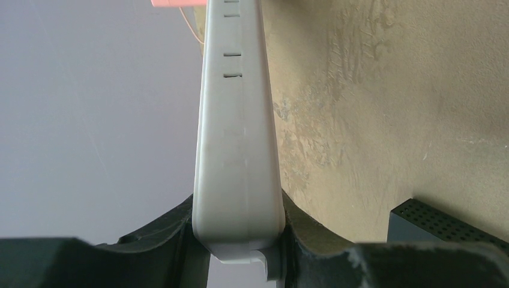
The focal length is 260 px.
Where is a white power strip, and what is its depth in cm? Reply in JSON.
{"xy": [237, 204], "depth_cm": 8.8}
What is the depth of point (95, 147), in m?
0.475
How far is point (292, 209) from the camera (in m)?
0.101
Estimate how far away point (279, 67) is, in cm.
29.1
